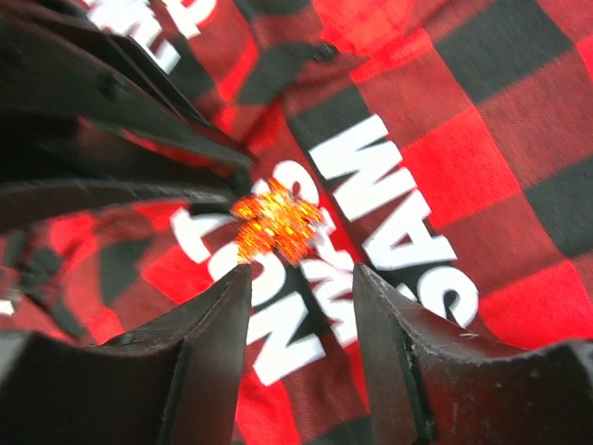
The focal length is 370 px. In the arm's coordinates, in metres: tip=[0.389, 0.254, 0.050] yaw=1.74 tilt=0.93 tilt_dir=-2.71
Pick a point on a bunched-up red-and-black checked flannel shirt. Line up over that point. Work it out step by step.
Bunched-up red-and-black checked flannel shirt: at (429, 120)
Spot straight below the gripper: (323, 265)
Error right in the picture ≈ 0.050 m
Error up in the picture ≈ 0.066 m
Picture right, in the arm's axes = (cos(yaw), sin(yaw)) = (cos(1.74), sin(1.74)) = (-0.168, 0.986)
Picture up, in the arm's axes = (-sin(yaw), cos(yaw)) = (-0.986, -0.168)
Move = error right × picture right + error up × picture up = 0.050 × (-0.168, 0.986) + 0.066 × (-0.986, -0.168) = (-0.073, 0.038) m
Goal = tip + move = (0.389, 0.254) + (-0.073, 0.038) = (0.316, 0.292) m
Length of the move = √((-0.073)² + 0.038²) = 0.082 m
Lined up to begin with (within 0.02 m)? 0.082 ≥ 0.02, so no
